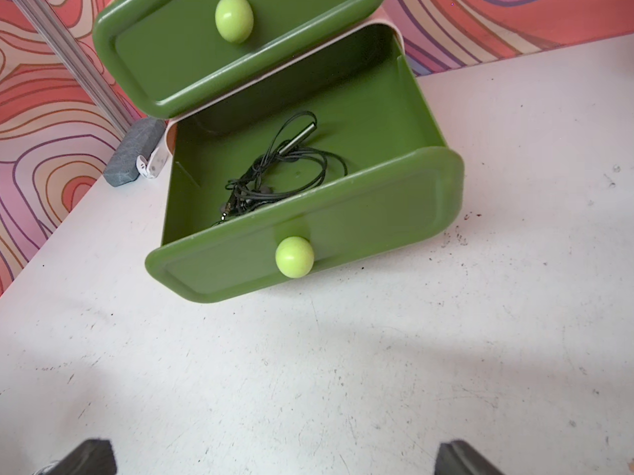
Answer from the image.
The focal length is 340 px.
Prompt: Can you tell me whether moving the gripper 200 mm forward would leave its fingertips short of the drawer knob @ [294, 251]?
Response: No.

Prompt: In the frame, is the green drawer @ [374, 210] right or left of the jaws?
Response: Right.

